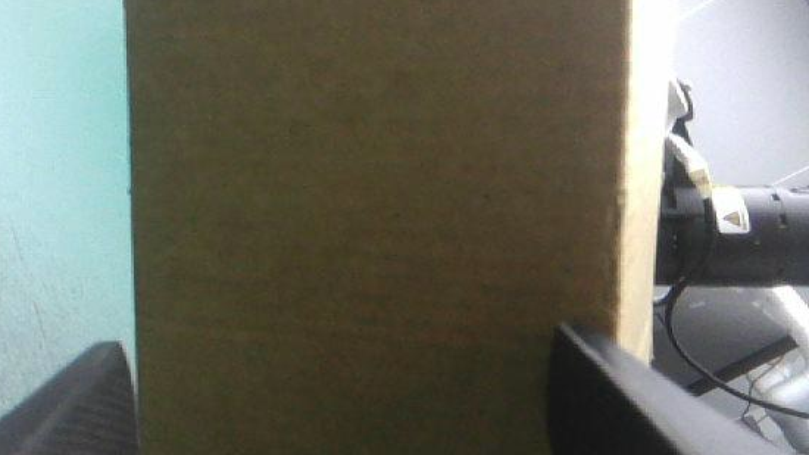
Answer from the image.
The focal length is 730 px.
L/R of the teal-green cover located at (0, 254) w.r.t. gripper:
Left.
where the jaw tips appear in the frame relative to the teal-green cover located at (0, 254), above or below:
Below.
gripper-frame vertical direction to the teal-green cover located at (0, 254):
Down.
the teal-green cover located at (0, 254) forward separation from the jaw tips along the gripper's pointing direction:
0.333 metres.
